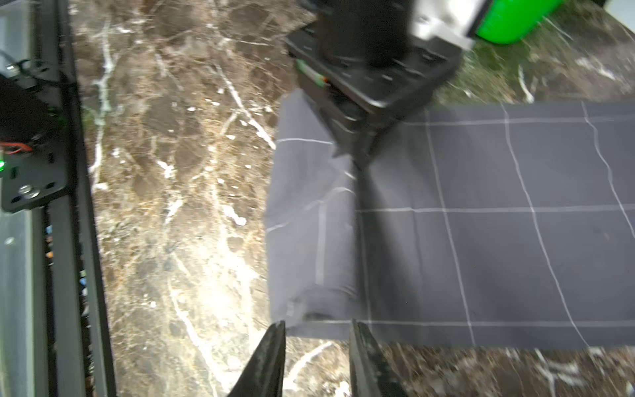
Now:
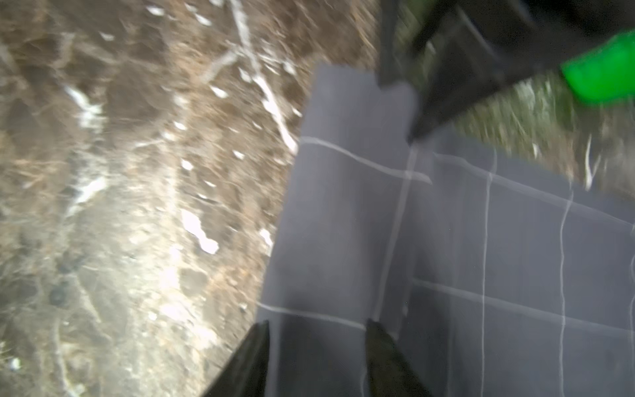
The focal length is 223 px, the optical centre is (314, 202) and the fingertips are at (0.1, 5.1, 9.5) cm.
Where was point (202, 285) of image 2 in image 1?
[240, 244]
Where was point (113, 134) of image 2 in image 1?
[181, 177]
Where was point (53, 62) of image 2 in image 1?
[149, 152]
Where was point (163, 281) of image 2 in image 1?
[219, 247]
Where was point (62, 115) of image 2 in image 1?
[157, 175]
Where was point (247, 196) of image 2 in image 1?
[257, 187]
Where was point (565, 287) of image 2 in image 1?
[525, 184]
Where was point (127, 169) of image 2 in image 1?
[190, 192]
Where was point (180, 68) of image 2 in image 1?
[208, 132]
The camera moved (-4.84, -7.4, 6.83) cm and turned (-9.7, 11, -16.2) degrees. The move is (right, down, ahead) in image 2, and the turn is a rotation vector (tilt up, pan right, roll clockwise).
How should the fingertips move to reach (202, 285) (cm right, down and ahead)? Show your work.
Match in image 1: (240, 244)
Lens distortion: small
Without the rotation = (240, 244) rotated by (9.7, -11, 16.2) degrees = (186, 178)
Shift in y = 178 − 285 = -107 px
Pixels from centre = 178 − 202 = -24 px
Depth = (focal length × move down − pixels from centre × move ahead) ÷ shift = (223 × (-7.4) − (-24) × 6.83) ÷ (-107) = (-1650.2 − (-163.92)) ÷ (-107) = -1486.28 ÷ (-107) = 13.9 cm
Right of the camera ≈ -7.0 cm
Down from the camera ≈ 4.8 cm
Offset = (right, down, depth) − fingertips = (-7.0, 4.8, 13.9) − (0.1, 5.1, 9.5) = (-7.1, -0.3, 4.4) cm
Between the fingers? no
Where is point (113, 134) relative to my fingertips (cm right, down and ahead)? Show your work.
Match in image 1: (181, 177)
Lens distortion: small
Without the rotation = (181, 177) rotated by (9.7, -11, 16.2) degrees = (127, 80)
Shift in y = 80 − 134 = -54 px
Pixels from centre = 80 − 202 = -122 px
Depth = (focal length × move down − pixels from centre × move ahead) ÷ shift = (223 × (-7.4) − (-122) × 6.83) ÷ (-54) = (-1650.2 − (-833.26)) ÷ (-54) = -816.94 ÷ (-54) = 15.1 cm
Right of the camera ≈ -13.7 cm
Down from the camera ≈ -4.3 cm
Offset = (right, down, depth) − fingertips = (-13.7, -4.3, 15.1) − (0.1, 5.1, 9.5) = (-13.8, -9.4, 5.6) cm
Between the fingers? no
